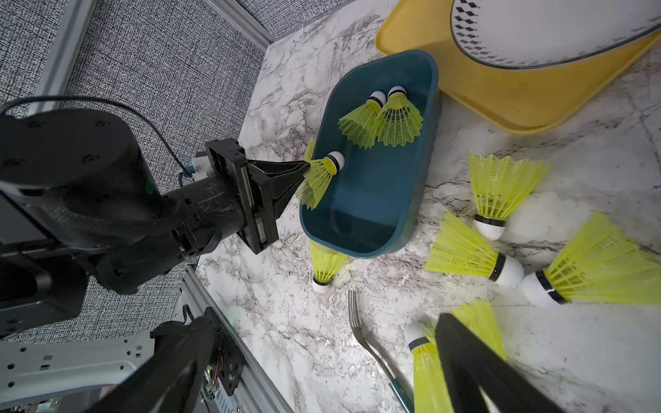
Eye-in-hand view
In this shot, the vertical image direction of the teal storage box at <361, 221> with respect to the neon yellow-green plastic shuttlecock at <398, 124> is down.
Relative to the gripper, the teal storage box at <361, 221> is on the right.
Side of the gripper the neon yellow-green plastic shuttlecock is on (as seen in the image): right
